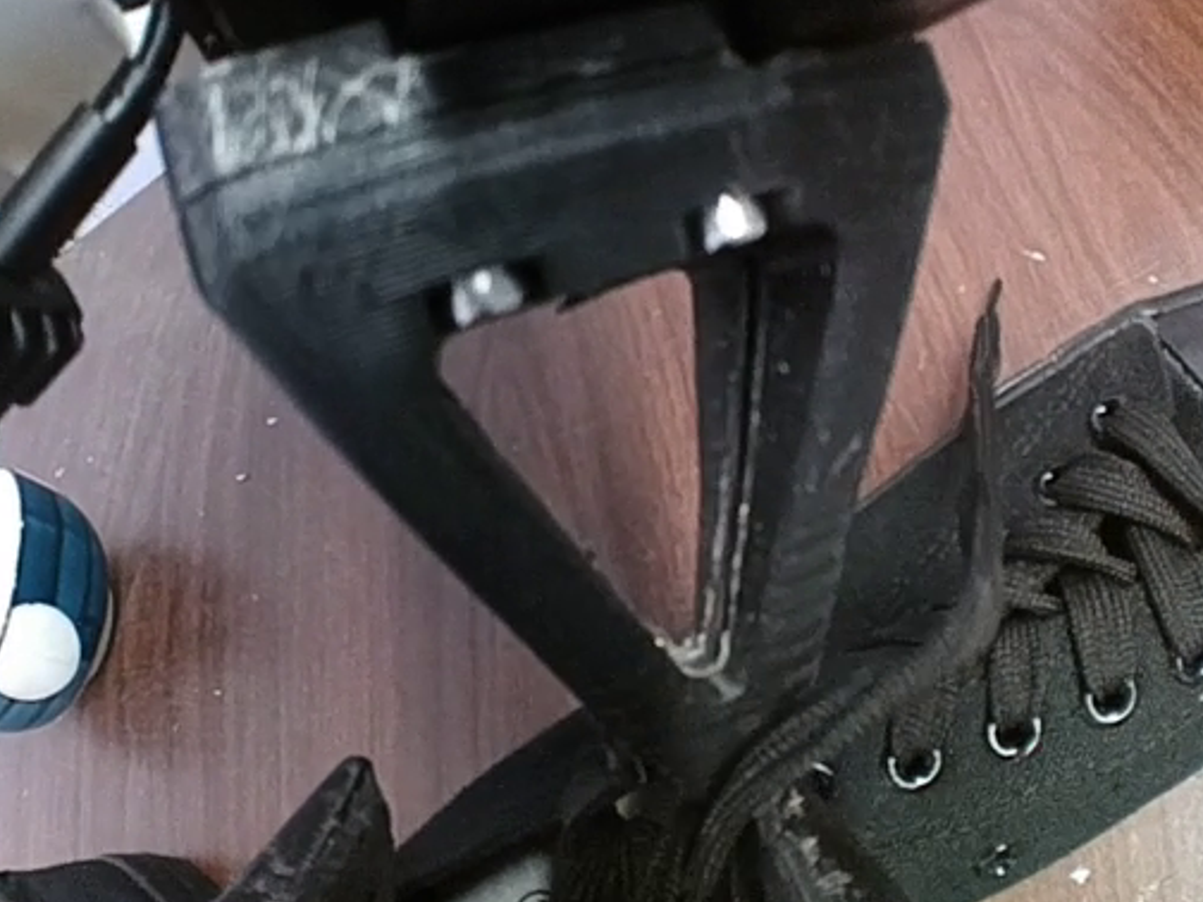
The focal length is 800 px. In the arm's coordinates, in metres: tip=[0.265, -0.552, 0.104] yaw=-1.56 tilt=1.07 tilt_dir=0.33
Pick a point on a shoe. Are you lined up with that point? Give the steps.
Shoe: at (1139, 659)
Where the gripper would land if lowered vertically: (761, 807)
Offset right in the picture ≈ 0.079 m
Offset up in the picture ≈ 0.011 m
Picture right, in the arm's axes = (cos(yaw), sin(yaw)) = (cos(-1.56), sin(-1.56)) = (0.011, -1.000)
Picture up, in the arm's axes = (-sin(yaw), cos(yaw)) = (1.000, 0.011)
Move = offset right × picture right + offset up × picture up = 0.079 × (0.011, -1.000) + 0.011 × (1.000, 0.011) = (0.012, -0.079) m
New position = tip + move = (0.265, -0.552) + (0.012, -0.079) = (0.277, -0.631) m
Length of the move = √(0.012² + (-0.079)²) = 0.080 m
Lined up (within 0.02 m)? 0.080 ≥ 0.02, so no
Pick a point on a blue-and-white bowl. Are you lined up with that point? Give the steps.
Blue-and-white bowl: at (20, 628)
Where the gripper would land if lowered vertically: (761, 807)
Offset right in the picture ≈ -0.243 m
Offset up in the picture ≈ 0.045 m
Picture right, in the arm's axes = (cos(yaw), sin(yaw)) = (cos(-1.56), sin(-1.56)) = (0.011, -1.000)
Picture up, in the arm's axes = (-sin(yaw), cos(yaw)) = (1.000, 0.011)
Move = offset right × picture right + offset up × picture up = -0.243 × (0.011, -1.000) + 0.045 × (1.000, 0.011) = (0.042, 0.243) m
New position = tip + move = (0.265, -0.552) + (0.042, 0.243) = (0.307, -0.309) m
Length of the move = √(0.042² + 0.243²) = 0.247 m
Lined up (within 0.02 m)? 0.247 ≥ 0.02, so no
